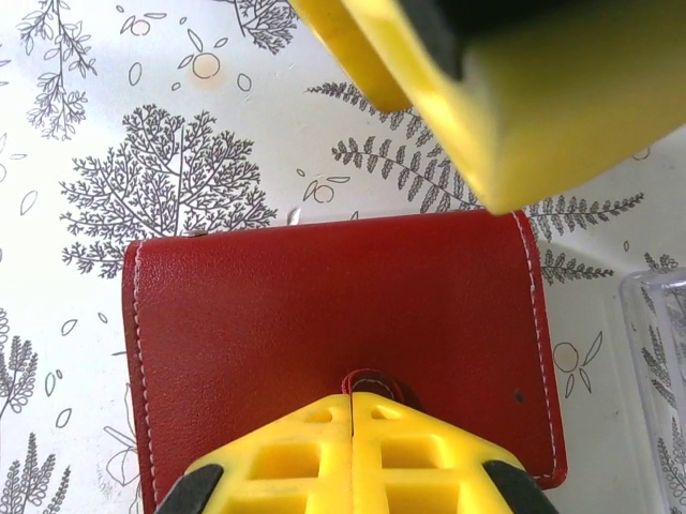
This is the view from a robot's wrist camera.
> Compute the norm of the vector from pixel (97, 48) to the closed red wallet at (331, 321). Give it in millimeters. Number only.
119
> Tell me if the closed red wallet at (331, 321) is nearer to the camera than 80mm.
No.
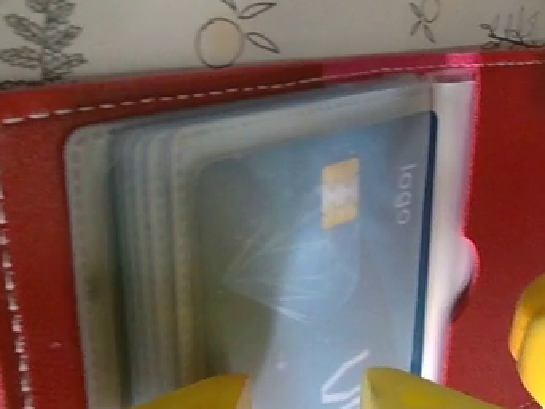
> Compute the norm of the vector from the blue credit card at (306, 269) to pixel (327, 252). Give it in millimeters. Number only.
5
> Tell me if the blue credit card at (306, 269) is nearer to the camera than 200mm.
Yes.
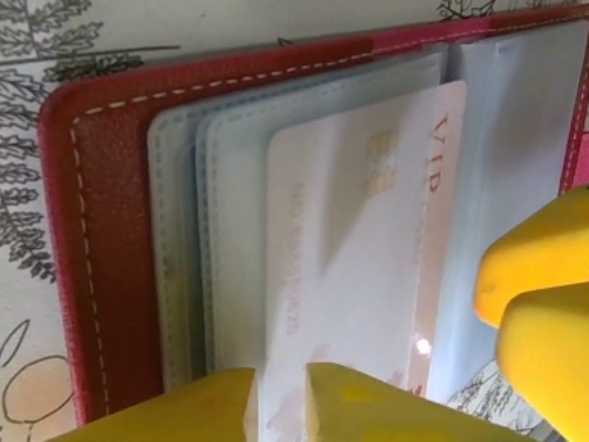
> Compute the norm of the vector from the white-pink credit card at (364, 222) to pixel (511, 361). Give it in millimeters. Number only.
34
> Tell me if the white-pink credit card at (364, 222) is nearer to the camera than 70mm.
No.
